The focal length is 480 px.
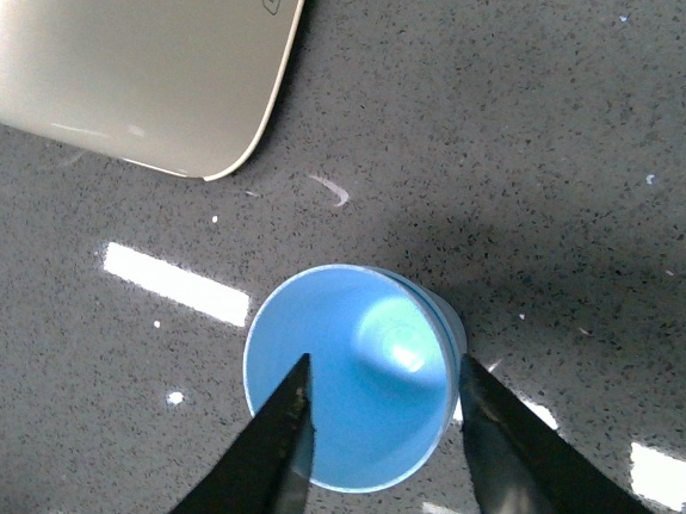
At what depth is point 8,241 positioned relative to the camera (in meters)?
0.408

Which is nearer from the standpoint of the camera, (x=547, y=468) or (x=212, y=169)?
(x=547, y=468)

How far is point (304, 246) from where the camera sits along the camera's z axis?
285mm

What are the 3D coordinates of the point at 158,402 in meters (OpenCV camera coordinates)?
(-0.128, 0.101, 0.325)

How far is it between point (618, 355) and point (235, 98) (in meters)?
0.229

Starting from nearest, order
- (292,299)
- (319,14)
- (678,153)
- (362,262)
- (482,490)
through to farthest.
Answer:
1. (482,490)
2. (292,299)
3. (678,153)
4. (362,262)
5. (319,14)

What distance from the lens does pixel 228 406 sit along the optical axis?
0.984 ft

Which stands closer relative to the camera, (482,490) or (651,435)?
(482,490)

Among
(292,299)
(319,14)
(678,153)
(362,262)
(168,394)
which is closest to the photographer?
(292,299)

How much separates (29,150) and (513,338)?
413 millimetres

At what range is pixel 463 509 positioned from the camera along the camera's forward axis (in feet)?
0.775

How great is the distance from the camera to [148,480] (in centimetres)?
32.5

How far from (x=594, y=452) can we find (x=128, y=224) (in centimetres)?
32.3

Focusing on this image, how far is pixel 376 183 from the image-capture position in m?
0.268

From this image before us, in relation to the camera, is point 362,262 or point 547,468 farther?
point 362,262

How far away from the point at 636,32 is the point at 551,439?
0.219 m

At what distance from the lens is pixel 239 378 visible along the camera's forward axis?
298 millimetres

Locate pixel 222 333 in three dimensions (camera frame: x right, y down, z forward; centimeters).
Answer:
(-7.8, 4.9, 30.6)

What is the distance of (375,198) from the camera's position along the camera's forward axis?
0.879 feet

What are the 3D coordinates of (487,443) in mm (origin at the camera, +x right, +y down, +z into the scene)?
(26, 33, 85)

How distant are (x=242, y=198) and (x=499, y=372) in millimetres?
185

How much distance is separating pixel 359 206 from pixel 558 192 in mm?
104

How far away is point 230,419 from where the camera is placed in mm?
298
